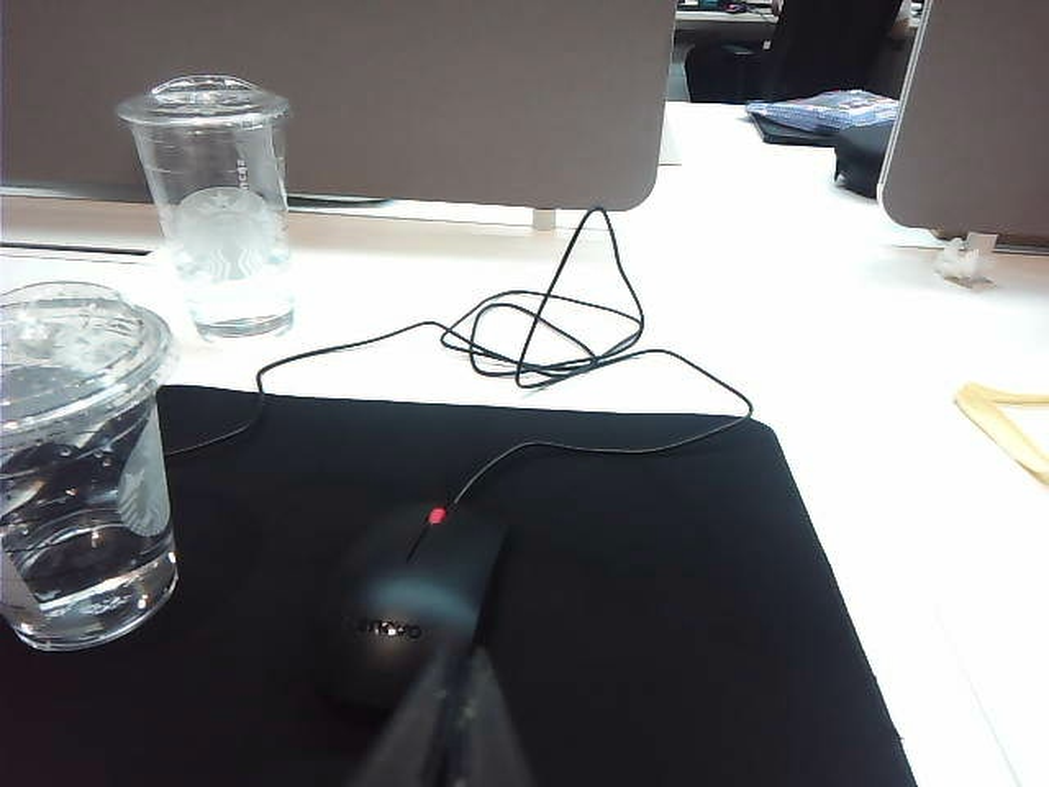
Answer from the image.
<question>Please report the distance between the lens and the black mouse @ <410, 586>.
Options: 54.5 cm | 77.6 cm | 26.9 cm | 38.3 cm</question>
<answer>26.9 cm</answer>
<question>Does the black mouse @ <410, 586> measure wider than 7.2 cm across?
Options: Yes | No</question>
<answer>No</answer>
